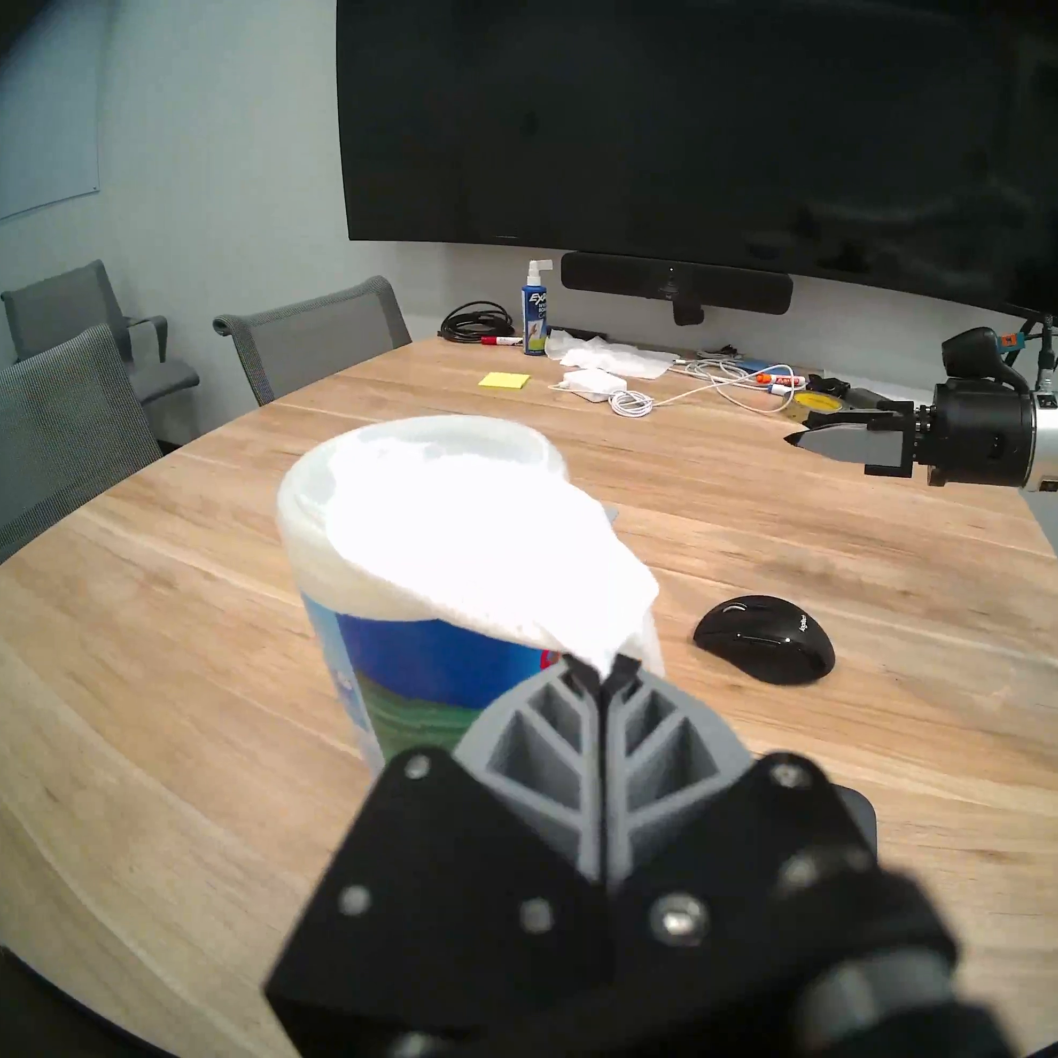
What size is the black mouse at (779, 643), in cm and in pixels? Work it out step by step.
Physical size ≈ 9.7 cm
Opposite edges: (714, 607), (829, 671)
Size in the image = √((829 - 714)² + (671 - 607)²) = 132 px
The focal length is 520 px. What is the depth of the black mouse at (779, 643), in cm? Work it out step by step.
Distance = focal length × physical size / size in the image = 520 × 9.7 / 132 = 38.2 cm
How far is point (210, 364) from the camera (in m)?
1.738
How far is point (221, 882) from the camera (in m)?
0.232
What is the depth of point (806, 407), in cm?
84.3
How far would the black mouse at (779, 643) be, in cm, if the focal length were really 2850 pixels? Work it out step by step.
Distance = focal length × physical size / size in the image = 2850 × 9.7 / 132 = 209.4 cm
